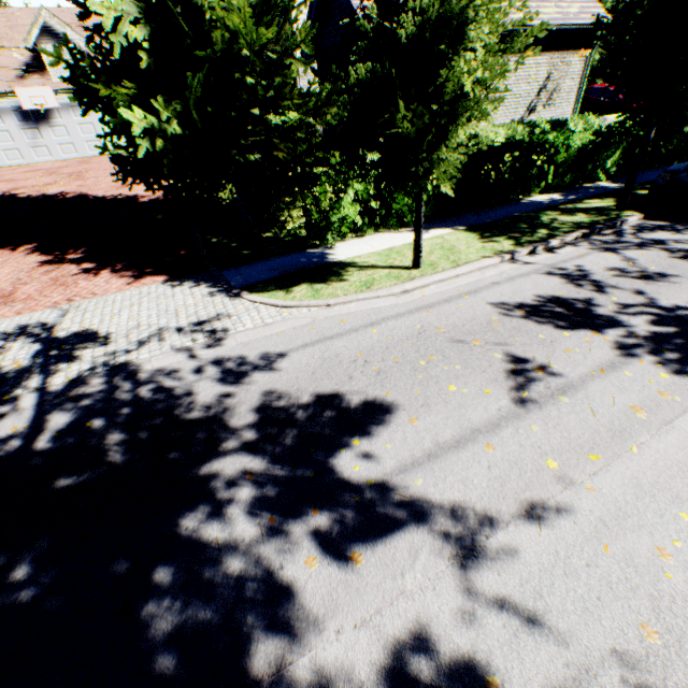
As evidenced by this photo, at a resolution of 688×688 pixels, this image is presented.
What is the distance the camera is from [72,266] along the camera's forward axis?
29.7 feet

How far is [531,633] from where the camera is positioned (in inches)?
98.3

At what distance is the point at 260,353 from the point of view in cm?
558

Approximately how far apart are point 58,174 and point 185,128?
1538cm

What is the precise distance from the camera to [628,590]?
8.74 feet

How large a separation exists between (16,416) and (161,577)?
3602 millimetres

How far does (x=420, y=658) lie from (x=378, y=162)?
6230 mm

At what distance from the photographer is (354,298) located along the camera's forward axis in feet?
22.1

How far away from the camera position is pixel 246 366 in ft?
17.5

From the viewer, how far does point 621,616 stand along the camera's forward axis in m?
2.54

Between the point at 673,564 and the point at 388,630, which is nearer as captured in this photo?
the point at 388,630

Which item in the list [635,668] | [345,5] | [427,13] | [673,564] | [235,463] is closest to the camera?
[635,668]

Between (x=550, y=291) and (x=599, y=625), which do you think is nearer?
(x=599, y=625)

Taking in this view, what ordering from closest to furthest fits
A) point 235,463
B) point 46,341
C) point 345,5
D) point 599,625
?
point 599,625 < point 235,463 < point 46,341 < point 345,5

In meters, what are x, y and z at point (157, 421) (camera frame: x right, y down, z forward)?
(-2.43, 1.02, 4.48)

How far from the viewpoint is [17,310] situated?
7.57m

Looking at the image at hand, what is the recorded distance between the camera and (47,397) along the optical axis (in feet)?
16.6

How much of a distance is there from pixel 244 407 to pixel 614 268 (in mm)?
7815

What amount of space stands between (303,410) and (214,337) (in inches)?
101

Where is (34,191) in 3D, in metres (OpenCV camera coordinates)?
(-12.76, -6.28, 14.20)

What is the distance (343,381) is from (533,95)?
1618 centimetres

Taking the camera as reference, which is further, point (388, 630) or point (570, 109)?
point (570, 109)

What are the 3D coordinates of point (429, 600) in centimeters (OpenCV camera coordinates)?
(67, 201, 270)
